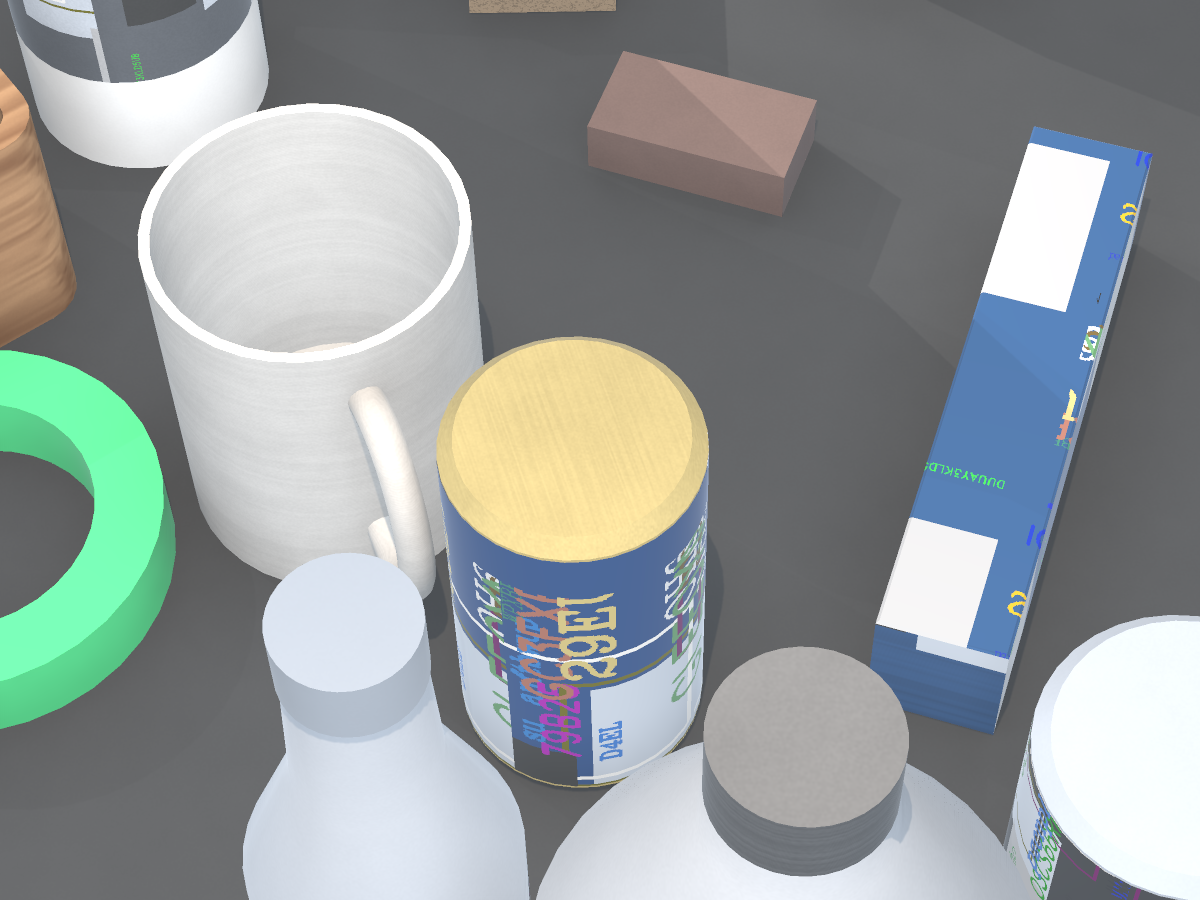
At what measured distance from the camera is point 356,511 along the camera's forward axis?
755 millimetres

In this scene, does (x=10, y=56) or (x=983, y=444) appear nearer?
(x=983, y=444)

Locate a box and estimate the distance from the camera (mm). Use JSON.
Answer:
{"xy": [1009, 431], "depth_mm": 761}

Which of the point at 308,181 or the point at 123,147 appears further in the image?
the point at 123,147

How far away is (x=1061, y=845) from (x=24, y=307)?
0.369m

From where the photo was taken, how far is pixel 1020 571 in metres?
0.735

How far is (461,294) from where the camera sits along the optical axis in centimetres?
72.1

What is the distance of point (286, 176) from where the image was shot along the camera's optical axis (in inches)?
30.11

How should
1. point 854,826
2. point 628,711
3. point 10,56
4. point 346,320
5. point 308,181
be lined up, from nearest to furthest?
point 854,826 → point 628,711 → point 308,181 → point 346,320 → point 10,56

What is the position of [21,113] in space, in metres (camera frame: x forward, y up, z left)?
(0.785, 0.096, 0.164)

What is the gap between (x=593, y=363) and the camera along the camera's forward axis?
2.222 feet

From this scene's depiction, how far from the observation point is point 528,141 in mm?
879

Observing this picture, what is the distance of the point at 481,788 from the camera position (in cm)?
56.8

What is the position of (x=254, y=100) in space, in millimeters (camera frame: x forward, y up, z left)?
(884, 112, 111)

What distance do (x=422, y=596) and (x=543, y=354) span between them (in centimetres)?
9.1

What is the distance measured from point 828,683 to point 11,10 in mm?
517

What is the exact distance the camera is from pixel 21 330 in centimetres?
83.7

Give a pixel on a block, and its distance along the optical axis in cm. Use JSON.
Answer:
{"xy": [701, 133], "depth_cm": 85.6}

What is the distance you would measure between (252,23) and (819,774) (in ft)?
1.703
